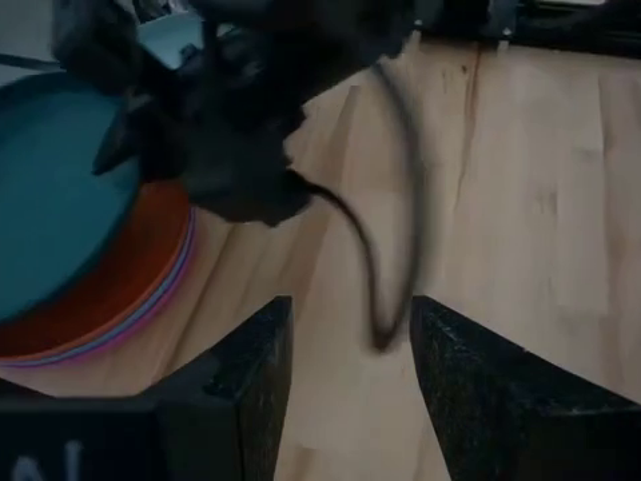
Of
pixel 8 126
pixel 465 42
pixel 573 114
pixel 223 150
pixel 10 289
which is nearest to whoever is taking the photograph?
pixel 223 150

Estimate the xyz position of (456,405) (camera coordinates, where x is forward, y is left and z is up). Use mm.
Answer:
(80, -25, -31)

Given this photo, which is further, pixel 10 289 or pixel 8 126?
pixel 8 126

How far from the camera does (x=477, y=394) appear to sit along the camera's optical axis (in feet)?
0.235

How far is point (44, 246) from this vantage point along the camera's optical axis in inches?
11.99

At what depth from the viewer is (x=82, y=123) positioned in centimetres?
34.9

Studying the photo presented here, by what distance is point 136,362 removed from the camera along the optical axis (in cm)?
29.6

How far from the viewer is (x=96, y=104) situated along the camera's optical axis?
1.159 ft

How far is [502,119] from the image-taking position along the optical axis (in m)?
0.479

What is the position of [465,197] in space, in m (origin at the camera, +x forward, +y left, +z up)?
(0.422, -0.141, 0.042)

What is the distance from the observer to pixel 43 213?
319 mm

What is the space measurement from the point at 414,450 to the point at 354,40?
267 mm

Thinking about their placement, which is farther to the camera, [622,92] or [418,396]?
[622,92]

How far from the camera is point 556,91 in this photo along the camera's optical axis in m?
0.502

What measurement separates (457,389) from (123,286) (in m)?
0.266

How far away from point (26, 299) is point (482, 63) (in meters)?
0.535

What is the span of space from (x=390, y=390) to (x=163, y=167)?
0.229 metres

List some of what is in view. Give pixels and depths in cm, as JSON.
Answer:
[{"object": "orange plate", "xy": [146, 265], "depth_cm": 30.0}]
